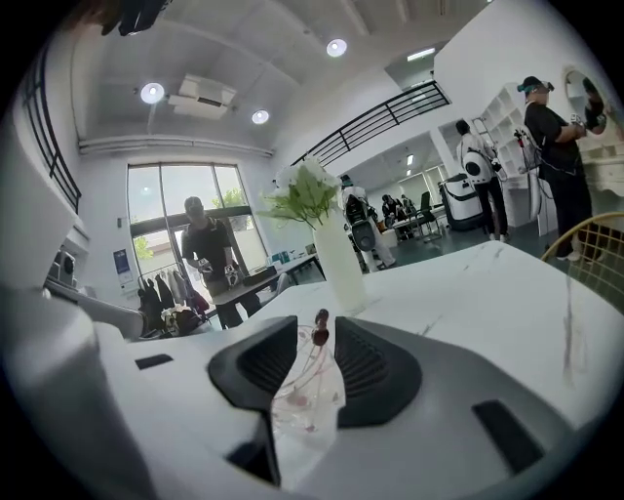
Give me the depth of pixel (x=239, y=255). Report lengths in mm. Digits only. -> 4105
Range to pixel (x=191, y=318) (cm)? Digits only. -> 253.0
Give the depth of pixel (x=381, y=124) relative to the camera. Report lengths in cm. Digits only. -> 293.6
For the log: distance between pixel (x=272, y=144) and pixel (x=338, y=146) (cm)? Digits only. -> 283.2
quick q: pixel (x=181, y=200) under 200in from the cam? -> Yes
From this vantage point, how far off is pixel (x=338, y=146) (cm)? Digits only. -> 375.2
